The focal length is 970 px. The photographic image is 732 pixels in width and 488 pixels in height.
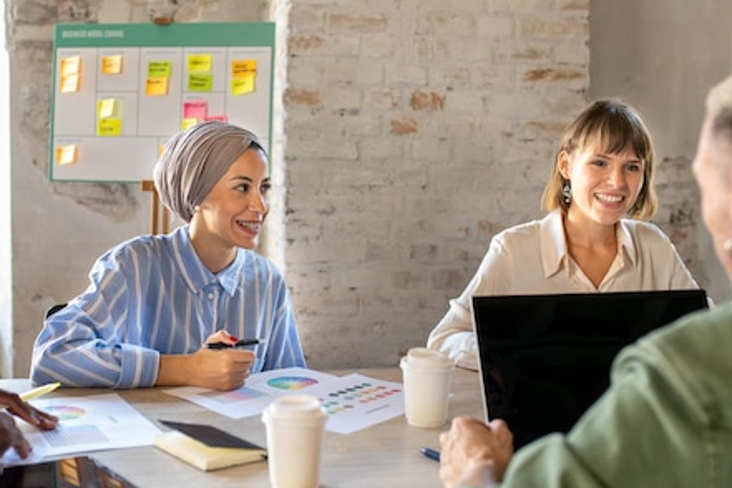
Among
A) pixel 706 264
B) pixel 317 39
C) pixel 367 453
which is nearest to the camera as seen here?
pixel 367 453

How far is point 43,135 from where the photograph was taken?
391 cm

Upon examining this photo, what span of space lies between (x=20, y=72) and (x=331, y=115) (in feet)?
4.31

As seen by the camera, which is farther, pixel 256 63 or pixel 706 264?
pixel 706 264

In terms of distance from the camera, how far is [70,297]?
4.01 metres

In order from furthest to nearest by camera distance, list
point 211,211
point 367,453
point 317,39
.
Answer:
point 317,39 → point 211,211 → point 367,453

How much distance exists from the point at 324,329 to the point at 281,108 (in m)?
0.85

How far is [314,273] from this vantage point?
3.66 m

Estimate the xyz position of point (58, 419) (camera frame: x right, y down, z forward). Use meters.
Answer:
(-0.58, 0.33, 1.83)

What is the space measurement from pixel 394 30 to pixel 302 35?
0.35 meters

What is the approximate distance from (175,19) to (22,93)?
2.28 ft

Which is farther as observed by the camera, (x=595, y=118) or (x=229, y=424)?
(x=595, y=118)

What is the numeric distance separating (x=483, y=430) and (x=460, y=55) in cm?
252

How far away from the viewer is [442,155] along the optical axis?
3739 millimetres

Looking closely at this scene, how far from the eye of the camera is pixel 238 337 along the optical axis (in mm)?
2529

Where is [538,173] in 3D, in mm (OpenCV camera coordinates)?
(676, -277, 3827)

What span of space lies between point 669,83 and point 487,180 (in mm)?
1098

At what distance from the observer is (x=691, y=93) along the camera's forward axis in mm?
4311

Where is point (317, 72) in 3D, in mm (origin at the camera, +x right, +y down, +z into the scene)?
(-180, -641, 3606)

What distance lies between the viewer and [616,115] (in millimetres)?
2768

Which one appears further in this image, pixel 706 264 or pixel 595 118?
pixel 706 264

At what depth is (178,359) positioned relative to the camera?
2.14 metres

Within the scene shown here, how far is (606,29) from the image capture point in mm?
4226
